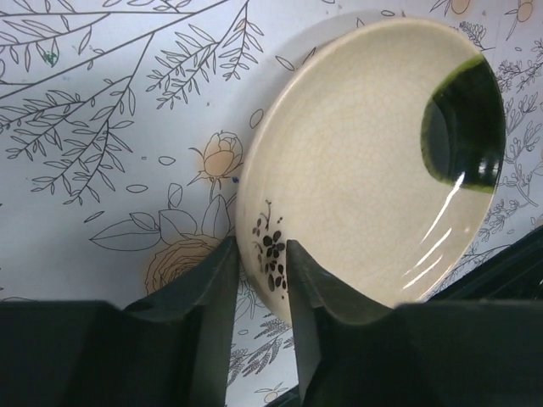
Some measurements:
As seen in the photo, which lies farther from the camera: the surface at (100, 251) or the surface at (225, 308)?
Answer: the surface at (100, 251)
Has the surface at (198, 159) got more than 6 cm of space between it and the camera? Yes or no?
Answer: yes
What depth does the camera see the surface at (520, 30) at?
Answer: 17.6 cm
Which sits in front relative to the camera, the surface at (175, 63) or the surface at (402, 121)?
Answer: the surface at (175, 63)
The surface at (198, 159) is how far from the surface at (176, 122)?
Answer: 1.6 cm
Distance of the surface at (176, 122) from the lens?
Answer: 12.4 cm
